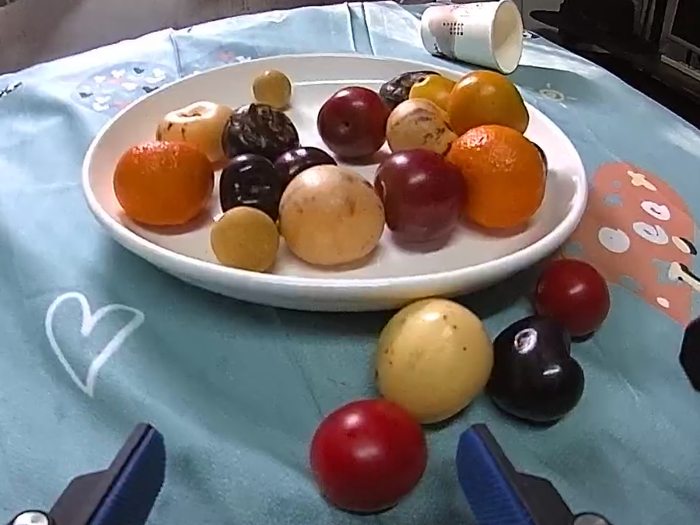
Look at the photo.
is the red fruit near x=368, y=449 over 75 millimetres wide
True or false?
Answer: False.
Work out how far the red fruit near x=368, y=449 is from the camera's viewpoint. I need it in millimetres. Roughly is fine. Tell me briefly.
Answer: The camera is 118 millimetres from the red fruit near x=368, y=449.
What distance is the paper cup from the camera at in millimetres? Roughly is fine. Tell me briefly.
Answer: Estimated at 363 millimetres.
Find the real distance, not the image one, between the paper cup near x=471, y=32 and the red fruit near x=368, y=449. I need it in millimetres. Roughly is fine. Tell me briefly.
Answer: Roughly 395 millimetres in a straight line.
